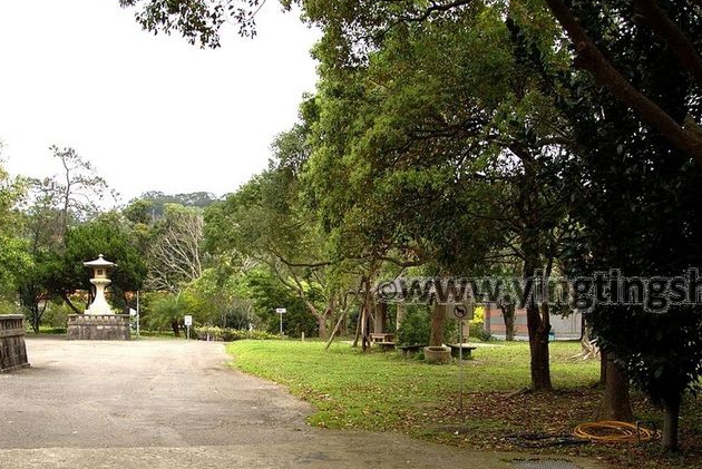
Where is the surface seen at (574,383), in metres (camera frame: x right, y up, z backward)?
(5.07, -3.43, -17.21)

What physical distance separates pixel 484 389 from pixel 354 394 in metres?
3.22

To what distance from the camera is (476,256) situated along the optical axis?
12.0 m

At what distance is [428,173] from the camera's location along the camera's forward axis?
11.3 metres

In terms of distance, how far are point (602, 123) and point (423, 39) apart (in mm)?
4145

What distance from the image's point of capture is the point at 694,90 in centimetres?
794

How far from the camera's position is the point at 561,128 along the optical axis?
10.6 meters

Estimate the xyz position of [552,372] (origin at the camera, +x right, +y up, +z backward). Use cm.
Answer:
(557, -388, -2098)

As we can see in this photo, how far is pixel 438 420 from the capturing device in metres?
11.4

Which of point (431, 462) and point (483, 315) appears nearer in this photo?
point (431, 462)

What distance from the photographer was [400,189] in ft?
38.4

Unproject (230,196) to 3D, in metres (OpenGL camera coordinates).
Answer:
(-4.78, 1.49, -28.79)

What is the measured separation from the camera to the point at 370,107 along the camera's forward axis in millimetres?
12811

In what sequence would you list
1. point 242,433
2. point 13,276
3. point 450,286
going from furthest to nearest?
point 13,276, point 450,286, point 242,433

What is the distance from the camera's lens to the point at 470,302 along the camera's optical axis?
42.4 ft

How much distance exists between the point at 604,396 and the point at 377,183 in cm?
480

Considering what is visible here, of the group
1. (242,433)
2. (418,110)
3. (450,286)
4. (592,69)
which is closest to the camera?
(592,69)

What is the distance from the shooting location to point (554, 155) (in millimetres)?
10541

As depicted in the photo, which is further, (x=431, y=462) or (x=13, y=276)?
(x=13, y=276)

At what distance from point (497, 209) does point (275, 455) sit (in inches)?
213

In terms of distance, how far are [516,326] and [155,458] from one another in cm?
4974

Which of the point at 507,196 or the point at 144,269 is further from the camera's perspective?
the point at 144,269

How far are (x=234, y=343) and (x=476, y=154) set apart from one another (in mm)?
23074
